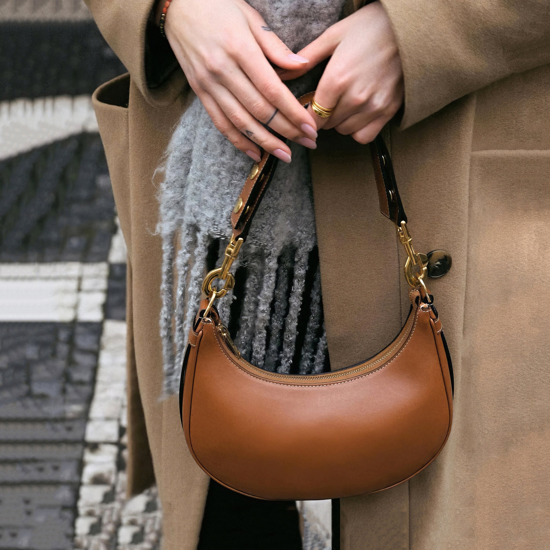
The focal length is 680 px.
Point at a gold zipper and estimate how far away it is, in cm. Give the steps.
Pixel: (323, 375)
Endpoints: (238, 358), (400, 345)
Apparent size = sqrt((400 - 238)**2 + (358 - 345)**2) = 163 px
True size ~ 13.7 cm
Distance from the camera = focal length * true size / apparent size = 680 * 13.7 / 163 = 57.2 cm
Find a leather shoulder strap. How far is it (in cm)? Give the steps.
Pixel: (269, 169)
Endpoints: (239, 196), (394, 176)
Apparent size = sqrt((394 - 239)**2 + (196 - 176)**2) = 156 px
True size ~ 13.0 cm
Distance from the camera = focal length * true size / apparent size = 680 * 13.0 / 156 = 56.7 cm
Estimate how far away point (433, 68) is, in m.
0.525
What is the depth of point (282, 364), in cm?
66.2
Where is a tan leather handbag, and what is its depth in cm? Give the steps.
Pixel: (323, 406)
Endpoints: (235, 489), (424, 258)
Apparent size = sqrt((424 - 235)**2 + (489 - 258)**2) = 298 px
True size ~ 25.1 cm
Distance from the camera = focal length * true size / apparent size = 680 * 25.1 / 298 = 57.3 cm
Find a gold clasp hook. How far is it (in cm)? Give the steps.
Pixel: (222, 274)
Endpoints: (204, 315), (239, 237)
Apparent size = sqrt((239 - 204)**2 + (315 - 237)**2) = 85 px
True size ~ 7.2 cm
Distance from the camera = focal length * true size / apparent size = 680 * 7.2 / 85 = 57.6 cm
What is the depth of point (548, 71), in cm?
57.3
